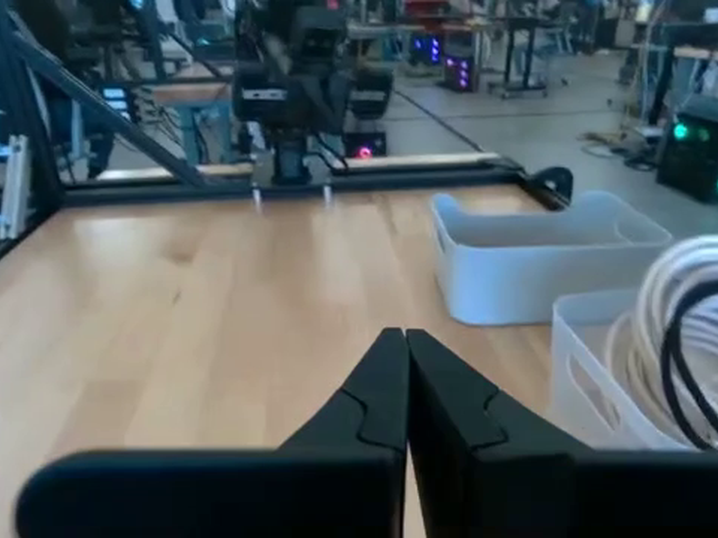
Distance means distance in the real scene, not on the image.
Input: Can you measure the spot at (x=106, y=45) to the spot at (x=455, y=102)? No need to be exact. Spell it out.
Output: Three thousand seven hundred thirteen millimetres.
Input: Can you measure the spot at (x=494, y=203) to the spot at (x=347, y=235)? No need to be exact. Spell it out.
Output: Two hundred forty-two millimetres.
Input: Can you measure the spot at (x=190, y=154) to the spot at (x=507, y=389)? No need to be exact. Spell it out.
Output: One thousand eight hundred seventy-nine millimetres.
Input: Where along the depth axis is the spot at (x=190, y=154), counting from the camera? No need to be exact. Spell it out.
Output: One thousand nine hundred seventy-six millimetres.
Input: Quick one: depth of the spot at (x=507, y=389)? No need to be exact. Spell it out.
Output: Three hundred sixty-nine millimetres.
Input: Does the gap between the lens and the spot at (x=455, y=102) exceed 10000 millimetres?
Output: No.
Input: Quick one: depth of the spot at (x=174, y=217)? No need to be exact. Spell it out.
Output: Six hundred eighty-eight millimetres.
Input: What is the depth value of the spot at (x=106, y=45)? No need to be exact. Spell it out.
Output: One thousand nine hundred thirty-eight millimetres.
